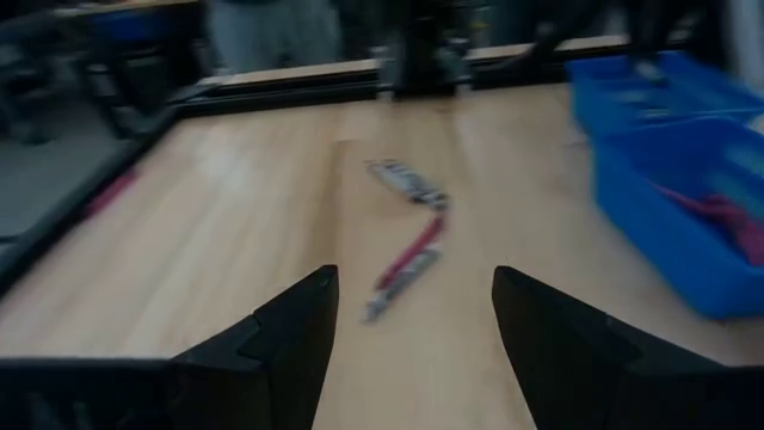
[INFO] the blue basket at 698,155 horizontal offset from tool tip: 24.6 centimeters right
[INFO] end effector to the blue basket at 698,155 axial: 21.5 centimeters
